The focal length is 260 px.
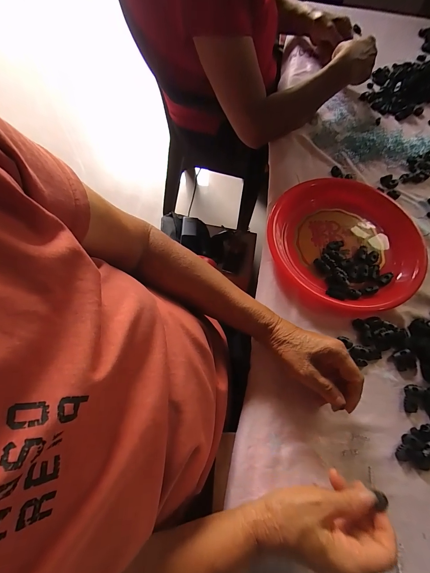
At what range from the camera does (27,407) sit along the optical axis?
14.1 centimetres

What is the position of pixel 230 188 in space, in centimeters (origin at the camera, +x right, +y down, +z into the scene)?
(6.2, -37.5, 105.9)

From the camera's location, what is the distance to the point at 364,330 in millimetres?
392

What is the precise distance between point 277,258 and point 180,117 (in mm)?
536

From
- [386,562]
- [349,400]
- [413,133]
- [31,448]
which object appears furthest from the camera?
[413,133]

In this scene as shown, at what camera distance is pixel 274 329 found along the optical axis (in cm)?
33.7

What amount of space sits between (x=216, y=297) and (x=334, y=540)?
27.1cm

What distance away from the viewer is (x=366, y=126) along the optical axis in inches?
23.70

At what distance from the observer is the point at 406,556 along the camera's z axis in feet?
0.904

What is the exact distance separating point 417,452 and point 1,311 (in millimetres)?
463

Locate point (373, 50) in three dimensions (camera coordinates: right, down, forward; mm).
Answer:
(332, -491, 595)

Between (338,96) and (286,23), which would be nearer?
(338,96)

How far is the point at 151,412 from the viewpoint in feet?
0.701

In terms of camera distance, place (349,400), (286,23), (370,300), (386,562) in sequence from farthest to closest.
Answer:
(286,23) > (370,300) > (349,400) > (386,562)

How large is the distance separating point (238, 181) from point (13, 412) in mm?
1030

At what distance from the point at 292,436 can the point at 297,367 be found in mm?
99

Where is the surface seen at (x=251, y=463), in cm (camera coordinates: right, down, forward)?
(4.6, 22.5, 31.0)

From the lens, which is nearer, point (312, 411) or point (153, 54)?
point (312, 411)

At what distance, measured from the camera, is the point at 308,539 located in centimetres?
21.4

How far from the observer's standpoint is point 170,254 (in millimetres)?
344

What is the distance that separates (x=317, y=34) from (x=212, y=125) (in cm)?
35.0

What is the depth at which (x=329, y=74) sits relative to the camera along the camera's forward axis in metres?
0.560

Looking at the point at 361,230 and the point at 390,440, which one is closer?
the point at 390,440
